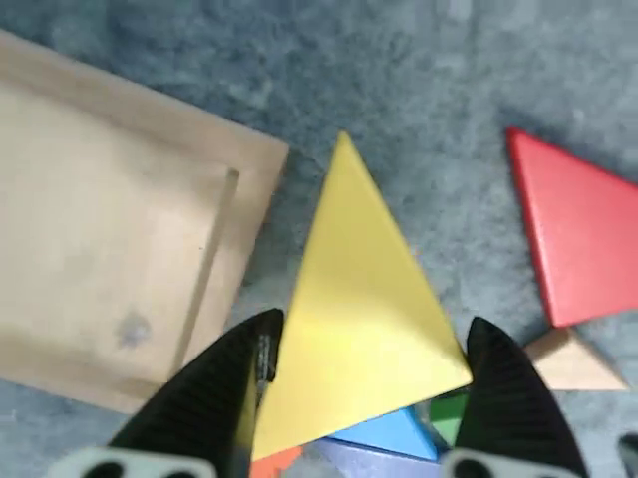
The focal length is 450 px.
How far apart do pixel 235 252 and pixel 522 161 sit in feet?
0.278

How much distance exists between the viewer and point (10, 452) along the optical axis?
201mm

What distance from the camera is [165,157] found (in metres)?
0.130

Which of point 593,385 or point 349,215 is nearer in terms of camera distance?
point 349,215

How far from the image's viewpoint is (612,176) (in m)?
0.121

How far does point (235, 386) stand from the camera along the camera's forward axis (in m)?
0.092

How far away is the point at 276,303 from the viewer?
15.5 cm

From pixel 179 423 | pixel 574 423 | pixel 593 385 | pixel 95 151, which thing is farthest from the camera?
pixel 574 423

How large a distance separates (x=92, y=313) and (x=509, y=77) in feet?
0.499

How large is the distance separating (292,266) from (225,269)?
0.022 m

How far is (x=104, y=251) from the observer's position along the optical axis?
0.145 meters

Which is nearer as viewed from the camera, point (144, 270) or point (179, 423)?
point (179, 423)

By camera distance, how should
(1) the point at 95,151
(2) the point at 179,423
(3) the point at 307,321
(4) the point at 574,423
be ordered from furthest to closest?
1. (4) the point at 574,423
2. (1) the point at 95,151
3. (3) the point at 307,321
4. (2) the point at 179,423

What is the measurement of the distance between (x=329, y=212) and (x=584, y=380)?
119 mm

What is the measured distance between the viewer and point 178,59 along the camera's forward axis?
0.117 meters

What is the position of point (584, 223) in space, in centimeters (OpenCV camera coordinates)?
(7.1, -0.4, 12.7)

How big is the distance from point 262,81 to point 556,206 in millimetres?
87

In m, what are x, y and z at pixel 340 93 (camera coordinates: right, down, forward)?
(0.003, -0.039, 0.120)

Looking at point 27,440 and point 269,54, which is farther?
point 27,440

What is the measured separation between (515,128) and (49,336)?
0.558 ft

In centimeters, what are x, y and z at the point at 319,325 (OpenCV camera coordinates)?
(-0.3, 2.0, 10.3)

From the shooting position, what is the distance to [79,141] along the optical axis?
128 millimetres

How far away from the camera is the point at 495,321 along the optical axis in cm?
15.6
